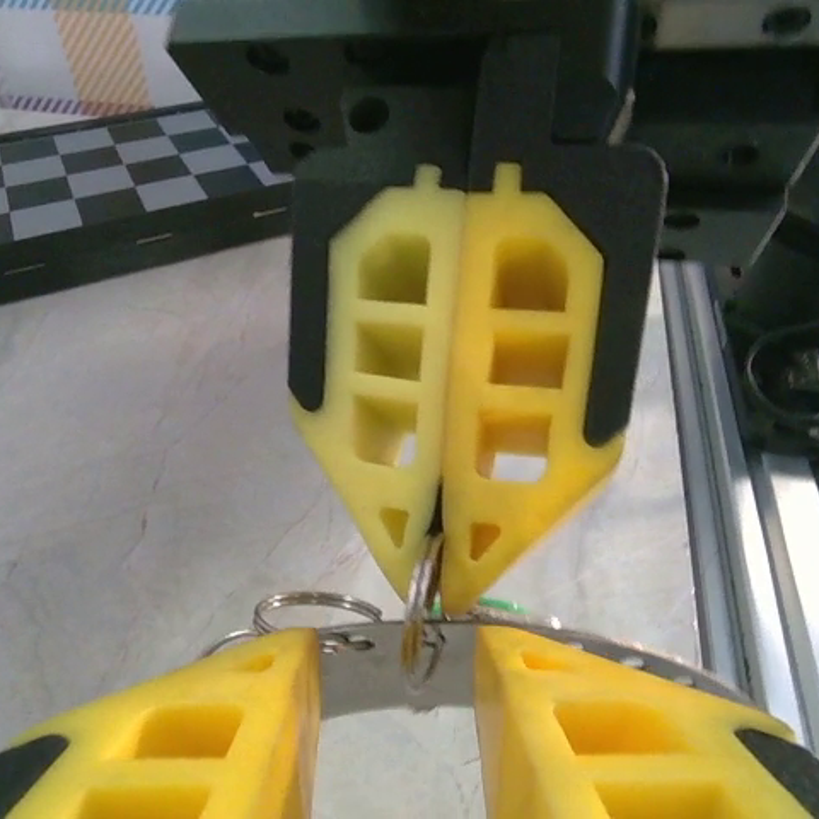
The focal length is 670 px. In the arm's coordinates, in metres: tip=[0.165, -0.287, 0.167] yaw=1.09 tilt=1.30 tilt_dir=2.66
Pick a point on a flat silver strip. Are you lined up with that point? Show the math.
Flat silver strip: at (367, 674)
Going straight down, the gripper lands at: (398, 697)
Gap right in the image ≈ -0.005 m
Gap up in the image ≈ 0.004 m
Image right, in the arm's axes = (cos(yaw), sin(yaw)) = (cos(1.09), sin(1.09)) = (0.462, 0.887)
Image up, in the arm's axes = (-sin(yaw), cos(yaw)) = (-0.887, 0.462)
Move = gap right × image right + gap up × image up = -0.005 × (0.462, 0.887) + 0.004 × (-0.887, 0.462) = (-0.006, -0.003) m
New position = tip + move = (0.165, -0.287) + (-0.006, -0.003) = (0.159, -0.290) m
Length of the move = √((-0.006)² + (-0.003)²) = 0.007 m
Lined up (within 0.02 m)? 0.007 < 0.02, so yes
